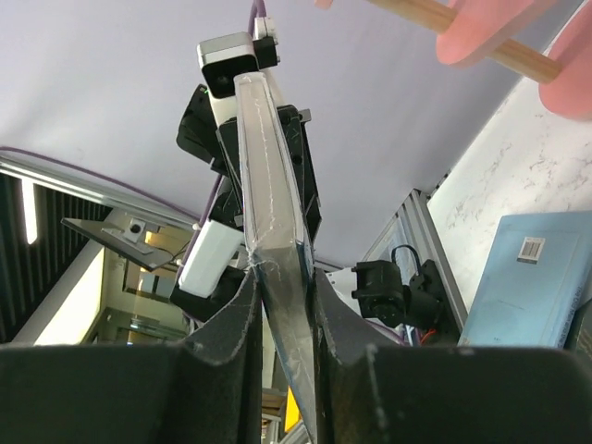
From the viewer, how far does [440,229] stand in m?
0.671

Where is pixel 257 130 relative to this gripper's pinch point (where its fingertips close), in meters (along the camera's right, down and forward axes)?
(-0.014, -0.061, 0.009)

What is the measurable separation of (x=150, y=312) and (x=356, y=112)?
448.8 centimetres

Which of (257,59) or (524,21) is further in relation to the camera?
(524,21)

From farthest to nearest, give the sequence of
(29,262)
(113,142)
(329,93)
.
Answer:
(29,262) → (113,142) → (329,93)

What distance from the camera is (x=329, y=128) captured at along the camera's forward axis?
0.736 meters

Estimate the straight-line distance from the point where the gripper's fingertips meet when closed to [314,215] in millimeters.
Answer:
169

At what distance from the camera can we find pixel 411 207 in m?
0.797

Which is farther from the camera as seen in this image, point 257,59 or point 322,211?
point 322,211

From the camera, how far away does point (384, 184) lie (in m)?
0.818

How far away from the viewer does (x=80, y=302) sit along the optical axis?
4.027m

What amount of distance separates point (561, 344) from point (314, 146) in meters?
0.544

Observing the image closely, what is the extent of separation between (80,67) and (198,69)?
232mm

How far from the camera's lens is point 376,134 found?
2.426 ft

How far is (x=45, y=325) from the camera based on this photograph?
351.4 cm

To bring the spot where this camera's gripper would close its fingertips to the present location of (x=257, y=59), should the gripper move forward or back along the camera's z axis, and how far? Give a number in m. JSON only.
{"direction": "forward", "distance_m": 0.123}

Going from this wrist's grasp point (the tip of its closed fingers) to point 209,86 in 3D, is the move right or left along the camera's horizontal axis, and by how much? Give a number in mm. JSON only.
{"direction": "left", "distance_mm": 65}

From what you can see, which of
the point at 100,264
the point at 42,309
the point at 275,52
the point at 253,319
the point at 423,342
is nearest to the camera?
the point at 253,319

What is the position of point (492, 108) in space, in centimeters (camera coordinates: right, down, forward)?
(36.3, -20.9, 65.7)

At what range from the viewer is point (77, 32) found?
64.9cm

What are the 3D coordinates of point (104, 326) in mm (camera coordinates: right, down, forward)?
(-2323, 1273, 4384)

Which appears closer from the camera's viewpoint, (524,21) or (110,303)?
(524,21)

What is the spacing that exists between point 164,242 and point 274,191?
852 millimetres

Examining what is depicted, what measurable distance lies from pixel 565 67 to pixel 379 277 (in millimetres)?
370

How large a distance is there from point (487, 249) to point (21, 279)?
387.0cm

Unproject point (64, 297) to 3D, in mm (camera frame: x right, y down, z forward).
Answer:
(-2402, 779, 3742)

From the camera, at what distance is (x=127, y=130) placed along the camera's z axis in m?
0.770
